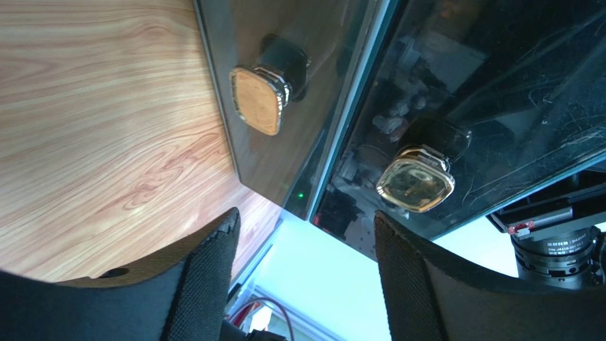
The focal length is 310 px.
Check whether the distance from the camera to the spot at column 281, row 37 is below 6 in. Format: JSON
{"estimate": true}
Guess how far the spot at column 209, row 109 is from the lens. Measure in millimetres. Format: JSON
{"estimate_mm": 195}
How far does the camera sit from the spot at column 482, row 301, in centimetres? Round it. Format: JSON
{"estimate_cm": 5}
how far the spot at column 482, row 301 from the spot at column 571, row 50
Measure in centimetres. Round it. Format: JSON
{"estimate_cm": 8}
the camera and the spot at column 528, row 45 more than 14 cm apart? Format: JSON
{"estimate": false}
